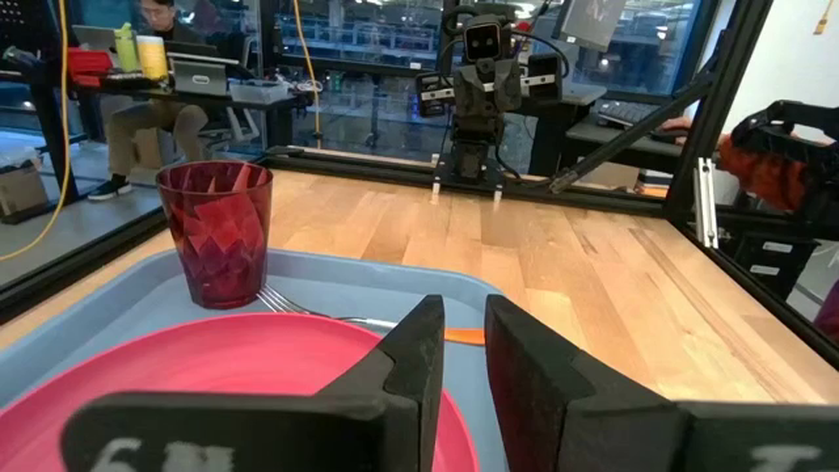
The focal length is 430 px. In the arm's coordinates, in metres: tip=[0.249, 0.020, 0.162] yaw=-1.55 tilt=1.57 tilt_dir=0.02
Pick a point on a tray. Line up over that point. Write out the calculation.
Tray: pixel (342, 287)
Going straight down, the gripper lands: below the picture
Offset right in the picture ≈ -0.074 m
Offset up in the picture ≈ 0.283 m
Picture right, in the arm's axes = (cos(yaw), sin(yaw)) = (cos(-1.55), sin(-1.55)) = (0.021, -1.000)
Picture up, in the arm's axes = (-sin(yaw), cos(yaw)) = (1.000, 0.021)
Move = offset right × picture right + offset up × picture up = -0.074 × (0.021, -1.000) + 0.283 × (1.000, 0.021) = (0.281, 0.080) m
Target = tip + move = (0.249, 0.020) + (0.281, 0.080) = (0.530, 0.100) m
Length of the move = √(0.281² + 0.080²) = 0.292 m
Lined up already (within 0.02 m)? 0.292 ≥ 0.02, so no
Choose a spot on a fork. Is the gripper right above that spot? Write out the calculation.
Fork: pixel (459, 334)
Going straight down, the gripper lands: below the picture
Offset right in the picture ≈ 0.038 m
Offset up in the picture ≈ 0.220 m
Picture right, in the arm's axes = (cos(yaw), sin(yaw)) = (cos(-1.55), sin(-1.55)) = (0.021, -1.000)
Picture up, in the arm's axes = (-sin(yaw), cos(yaw)) = (1.000, 0.021)
Move = offset right × picture right + offset up × picture up = 0.038 × (0.021, -1.000) + 0.220 × (1.000, 0.021) = (0.221, -0.033) m
Target = tip + move = (0.249, 0.020) + (0.221, -0.033) = (0.470, -0.013) m
Length of the move = √(0.221² + (-0.033)²) = 0.223 m
Lined up (within 0.02 m)? 0.223 ≥ 0.02, so no
